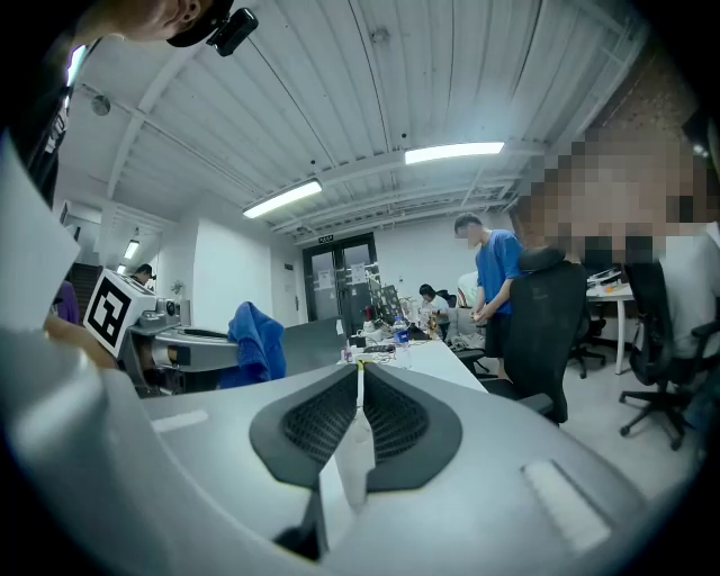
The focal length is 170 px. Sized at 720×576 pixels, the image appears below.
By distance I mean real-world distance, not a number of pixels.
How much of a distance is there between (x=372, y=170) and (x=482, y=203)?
91.63 inches

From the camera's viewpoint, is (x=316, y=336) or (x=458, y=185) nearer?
(x=316, y=336)

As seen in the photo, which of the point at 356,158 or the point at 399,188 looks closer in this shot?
the point at 356,158

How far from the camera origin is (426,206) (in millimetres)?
3092

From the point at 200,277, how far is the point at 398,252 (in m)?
3.420

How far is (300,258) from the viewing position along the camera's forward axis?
4.146 meters

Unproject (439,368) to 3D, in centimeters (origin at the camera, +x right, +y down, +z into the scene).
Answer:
(31.9, 35.2, 60.5)

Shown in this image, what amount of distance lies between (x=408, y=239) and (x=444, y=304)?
1663 millimetres

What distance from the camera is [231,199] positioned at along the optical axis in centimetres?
216.5

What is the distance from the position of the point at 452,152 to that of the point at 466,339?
1.975m

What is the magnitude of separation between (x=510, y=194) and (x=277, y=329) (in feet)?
13.563

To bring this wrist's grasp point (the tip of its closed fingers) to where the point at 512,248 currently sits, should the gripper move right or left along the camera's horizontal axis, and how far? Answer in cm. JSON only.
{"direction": "right", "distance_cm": 86.1}

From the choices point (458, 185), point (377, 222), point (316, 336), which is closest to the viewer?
point (316, 336)

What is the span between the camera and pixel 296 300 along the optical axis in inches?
147.51

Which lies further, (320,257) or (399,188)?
(320,257)

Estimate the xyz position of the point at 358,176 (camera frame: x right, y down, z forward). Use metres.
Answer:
(-0.017, -1.357, 2.019)

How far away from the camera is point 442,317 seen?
185.1 centimetres

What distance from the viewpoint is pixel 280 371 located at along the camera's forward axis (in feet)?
0.671

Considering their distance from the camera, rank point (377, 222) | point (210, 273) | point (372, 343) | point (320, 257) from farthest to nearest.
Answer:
point (320, 257) > point (377, 222) > point (210, 273) > point (372, 343)

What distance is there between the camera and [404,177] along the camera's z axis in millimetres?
2353

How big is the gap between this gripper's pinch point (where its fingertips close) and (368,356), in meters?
0.737

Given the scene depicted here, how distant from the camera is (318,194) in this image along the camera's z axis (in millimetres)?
2540

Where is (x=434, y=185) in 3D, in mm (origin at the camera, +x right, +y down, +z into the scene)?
(1185, -1510, 2371)

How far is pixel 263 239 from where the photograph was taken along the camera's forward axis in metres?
2.946

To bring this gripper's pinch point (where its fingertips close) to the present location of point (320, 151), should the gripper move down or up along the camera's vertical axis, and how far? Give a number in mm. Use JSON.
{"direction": "up", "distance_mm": 1605}

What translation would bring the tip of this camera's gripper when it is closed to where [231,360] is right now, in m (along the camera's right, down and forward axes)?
(-0.122, 0.028, 0.033)

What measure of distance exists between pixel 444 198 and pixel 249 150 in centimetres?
320.0
